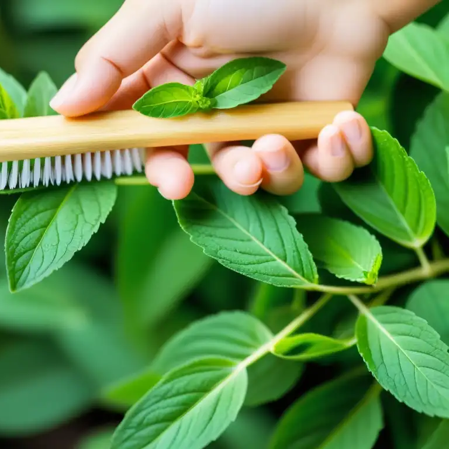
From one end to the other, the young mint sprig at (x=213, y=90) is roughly 6 cm.
